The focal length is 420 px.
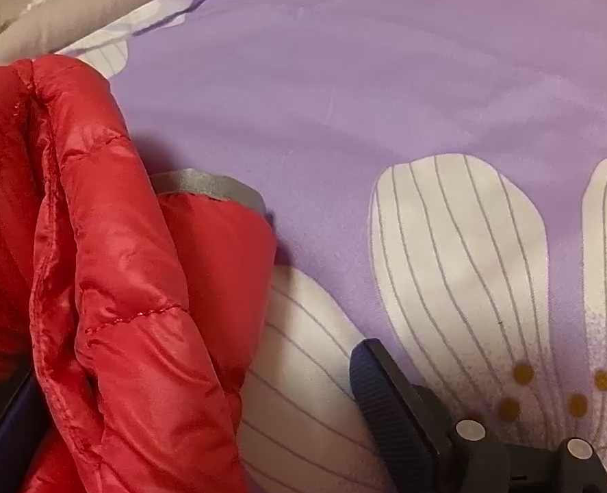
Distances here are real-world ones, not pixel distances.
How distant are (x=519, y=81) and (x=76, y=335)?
184mm

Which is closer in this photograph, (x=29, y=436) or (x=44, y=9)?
(x=29, y=436)

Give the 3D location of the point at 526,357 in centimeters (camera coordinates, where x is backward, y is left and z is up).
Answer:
(-9.0, -5.5, -2.6)

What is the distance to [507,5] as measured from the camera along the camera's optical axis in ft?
0.65

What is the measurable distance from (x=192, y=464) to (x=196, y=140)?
142 millimetres

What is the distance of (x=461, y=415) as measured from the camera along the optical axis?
8.7 centimetres

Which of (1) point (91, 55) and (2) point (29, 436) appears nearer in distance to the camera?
(2) point (29, 436)

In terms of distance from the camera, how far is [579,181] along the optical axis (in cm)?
11.6

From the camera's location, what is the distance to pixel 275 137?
0.17 metres

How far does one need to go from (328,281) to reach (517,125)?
0.09 metres

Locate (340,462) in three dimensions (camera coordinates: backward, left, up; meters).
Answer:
(-0.090, -0.011, -0.050)

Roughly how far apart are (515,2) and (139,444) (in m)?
0.27

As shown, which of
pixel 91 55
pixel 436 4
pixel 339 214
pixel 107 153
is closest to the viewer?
pixel 107 153

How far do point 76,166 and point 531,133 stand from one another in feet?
0.48

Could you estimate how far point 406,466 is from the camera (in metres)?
0.08

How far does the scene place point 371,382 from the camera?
93mm

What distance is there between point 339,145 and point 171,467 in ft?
0.40

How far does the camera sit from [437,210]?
124 mm

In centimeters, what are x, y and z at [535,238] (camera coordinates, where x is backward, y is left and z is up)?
(-10.8, -6.7, 0.2)

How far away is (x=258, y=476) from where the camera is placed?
9.0cm

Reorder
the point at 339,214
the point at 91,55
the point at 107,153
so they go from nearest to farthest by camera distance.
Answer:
1. the point at 107,153
2. the point at 339,214
3. the point at 91,55

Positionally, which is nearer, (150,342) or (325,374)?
(150,342)

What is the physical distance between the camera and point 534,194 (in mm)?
118
